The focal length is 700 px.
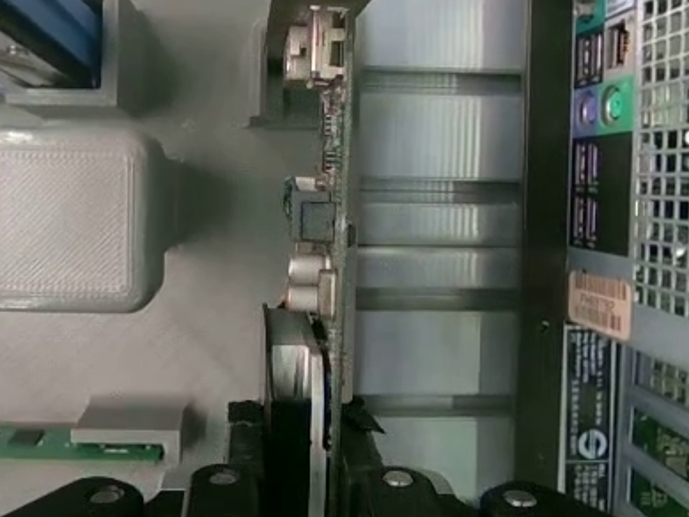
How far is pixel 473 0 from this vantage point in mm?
255

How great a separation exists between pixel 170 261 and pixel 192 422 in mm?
59

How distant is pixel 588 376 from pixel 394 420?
7.0 centimetres

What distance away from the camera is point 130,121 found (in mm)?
236

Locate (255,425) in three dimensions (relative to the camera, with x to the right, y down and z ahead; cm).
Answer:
(-1.7, 3.2, 13.5)

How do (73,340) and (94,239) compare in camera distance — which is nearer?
(94,239)

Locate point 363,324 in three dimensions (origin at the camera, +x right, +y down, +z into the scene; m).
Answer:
(0.007, 0.024, 0.262)

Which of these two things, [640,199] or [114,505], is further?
[640,199]

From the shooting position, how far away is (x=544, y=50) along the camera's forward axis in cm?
24.1

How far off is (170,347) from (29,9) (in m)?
0.14

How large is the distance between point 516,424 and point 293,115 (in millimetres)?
134

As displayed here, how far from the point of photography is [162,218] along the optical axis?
114 mm

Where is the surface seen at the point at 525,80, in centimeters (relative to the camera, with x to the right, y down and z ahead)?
(6.2, -6.2, 24.5)

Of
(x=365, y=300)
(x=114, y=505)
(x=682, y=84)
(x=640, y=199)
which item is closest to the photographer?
(x=114, y=505)

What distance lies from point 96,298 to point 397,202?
167 millimetres

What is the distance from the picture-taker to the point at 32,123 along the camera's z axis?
230mm

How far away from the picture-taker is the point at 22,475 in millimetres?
242

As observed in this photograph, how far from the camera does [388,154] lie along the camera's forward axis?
0.843 feet

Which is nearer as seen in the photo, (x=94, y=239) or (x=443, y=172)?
(x=94, y=239)

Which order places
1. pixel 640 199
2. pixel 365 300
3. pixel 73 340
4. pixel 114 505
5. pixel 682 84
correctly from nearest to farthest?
1. pixel 114 505
2. pixel 682 84
3. pixel 640 199
4. pixel 73 340
5. pixel 365 300

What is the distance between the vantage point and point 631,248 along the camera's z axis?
0.696 feet

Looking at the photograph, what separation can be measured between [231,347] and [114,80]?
104mm

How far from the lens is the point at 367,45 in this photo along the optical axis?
0.824 ft
